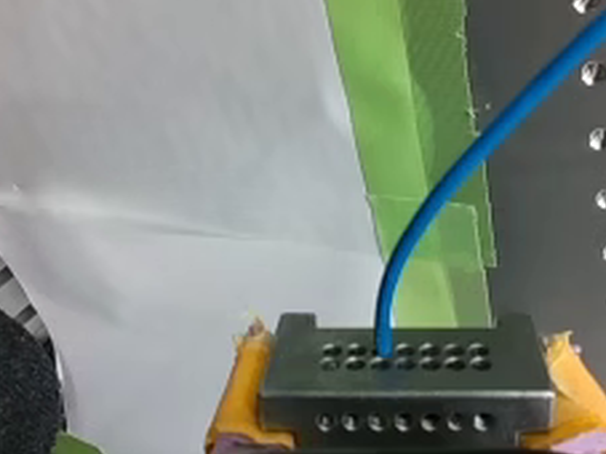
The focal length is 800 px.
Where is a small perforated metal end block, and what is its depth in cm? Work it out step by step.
Pixel: (460, 393)
Opposite edges: (265, 381), (548, 381)
Span in pixels = 548 - 265 = 283 px
Physical span ≈ 4.0 cm
Distance from the camera = focal length × physical span / span in pixels = 800 × 4.0 / 283 = 11.3 cm
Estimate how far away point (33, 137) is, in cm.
35.8
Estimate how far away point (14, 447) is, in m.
0.450
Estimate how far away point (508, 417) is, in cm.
11.0
